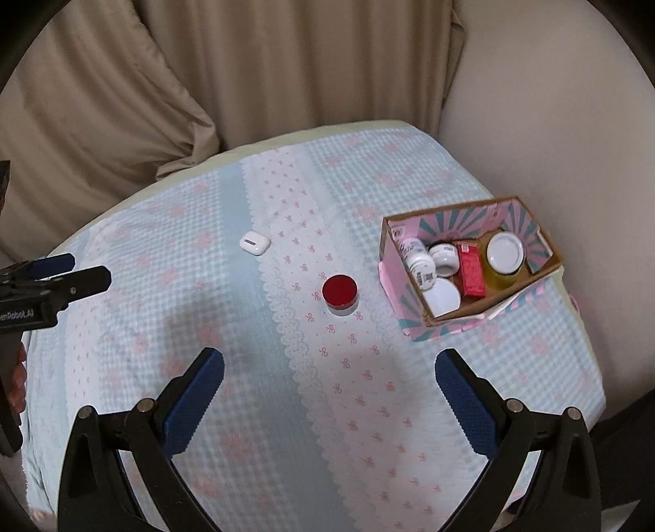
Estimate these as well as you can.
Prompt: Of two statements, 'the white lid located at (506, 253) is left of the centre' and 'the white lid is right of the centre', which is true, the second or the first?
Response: the second

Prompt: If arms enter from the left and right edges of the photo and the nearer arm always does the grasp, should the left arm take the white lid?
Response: no

